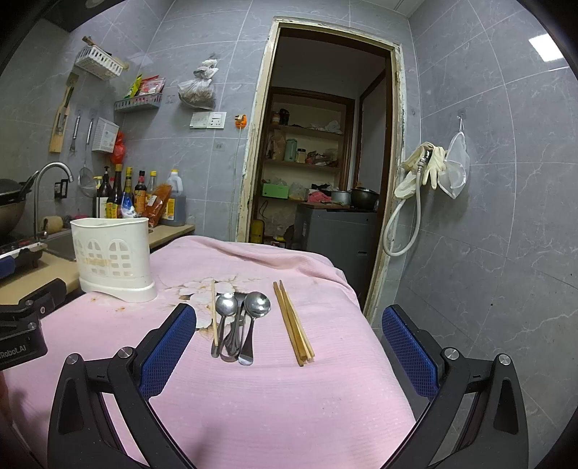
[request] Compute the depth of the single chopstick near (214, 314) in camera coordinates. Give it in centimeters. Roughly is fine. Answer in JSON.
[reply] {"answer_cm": 30}
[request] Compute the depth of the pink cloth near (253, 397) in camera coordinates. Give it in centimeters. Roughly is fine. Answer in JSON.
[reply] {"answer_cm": 17}
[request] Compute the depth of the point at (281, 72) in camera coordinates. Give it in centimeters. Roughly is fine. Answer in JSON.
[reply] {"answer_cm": 186}
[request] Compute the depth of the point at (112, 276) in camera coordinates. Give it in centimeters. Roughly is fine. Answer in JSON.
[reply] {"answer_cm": 27}
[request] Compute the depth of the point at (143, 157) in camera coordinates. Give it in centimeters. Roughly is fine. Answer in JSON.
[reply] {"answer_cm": 90}
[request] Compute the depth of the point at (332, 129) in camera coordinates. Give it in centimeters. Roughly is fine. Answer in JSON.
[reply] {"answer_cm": 209}
